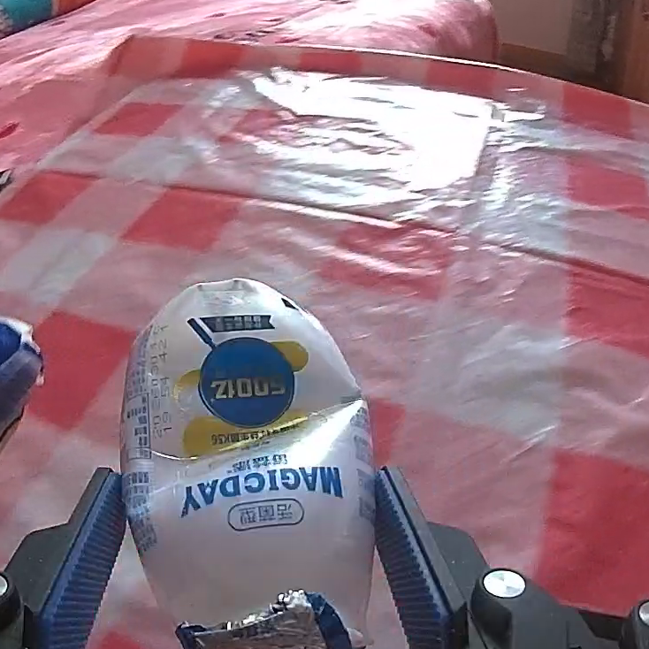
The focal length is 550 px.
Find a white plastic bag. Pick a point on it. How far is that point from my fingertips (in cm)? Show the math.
Where the fingertips would meet: at (259, 493), depth ~ 12.9 cm
White plastic bag: at (247, 446), depth ~ 11.7 cm
Forward = object depth - fingertip depth = 11.7 - 12.9 = -1.2 cm
Right of the fingertips ~ -0.3 cm
Down from the fingertips ~ -1.4 cm
Distance = sqrt(forward**2 + right**2 + down**2) = sqrt((-1.2)**2 + (-0.3)**2 + (-1.4)**2) = 1.9 cm
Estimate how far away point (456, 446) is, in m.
0.17
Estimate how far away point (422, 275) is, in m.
0.23
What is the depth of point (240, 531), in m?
0.10
